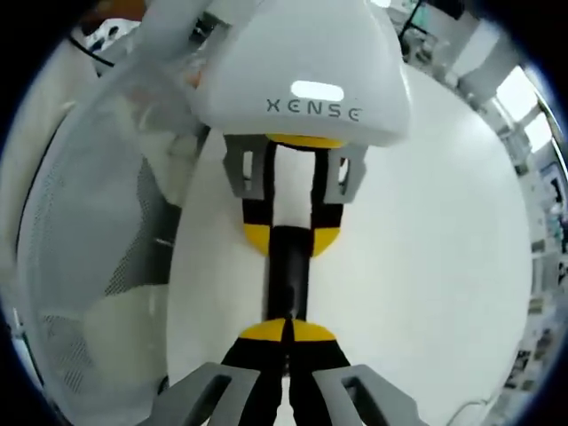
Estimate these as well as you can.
Depth check: which is nearer the camera, the spot at pixel (406,329) or the spot at pixel (414,131)? Reply in plain English.
Answer:
The nearer one is the spot at pixel (406,329).
Which of the spot at pixel (228,319) and the spot at pixel (323,330) is at the front, depth-wise? Reply in plain English.
Answer:
The nearer one is the spot at pixel (323,330).
Report the depth value at the spot at pixel (254,193). Reply in plain English.
Answer:
Around 5.0 in.
How far away does the spot at pixel (285,278) sit from the point where this was shot? Reply in plain English.
Answer:
Depth: 6.5 in.
Work out how far the spot at pixel (338,273) is from the camera's viewpoint. Reply in plain English.
Answer:
Around 7.2 in.
